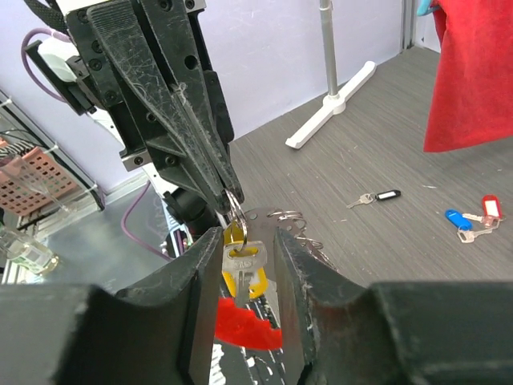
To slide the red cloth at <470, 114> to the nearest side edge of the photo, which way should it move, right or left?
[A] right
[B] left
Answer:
A
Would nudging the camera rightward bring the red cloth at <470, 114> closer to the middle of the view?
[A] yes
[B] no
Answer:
A
